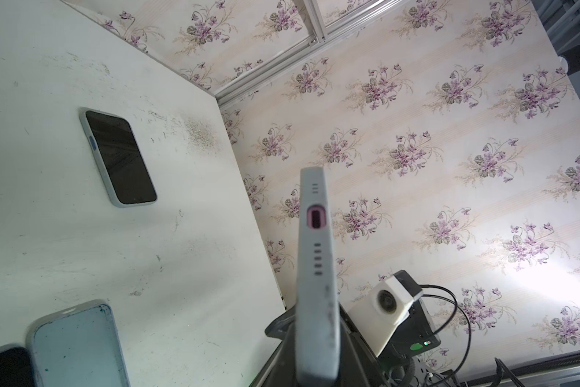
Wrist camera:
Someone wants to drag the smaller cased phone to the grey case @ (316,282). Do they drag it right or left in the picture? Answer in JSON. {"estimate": "right"}
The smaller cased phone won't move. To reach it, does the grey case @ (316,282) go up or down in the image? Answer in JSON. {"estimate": "up"}
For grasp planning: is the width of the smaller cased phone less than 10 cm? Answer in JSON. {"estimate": true}
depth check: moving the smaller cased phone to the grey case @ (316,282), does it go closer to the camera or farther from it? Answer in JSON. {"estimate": "closer"}
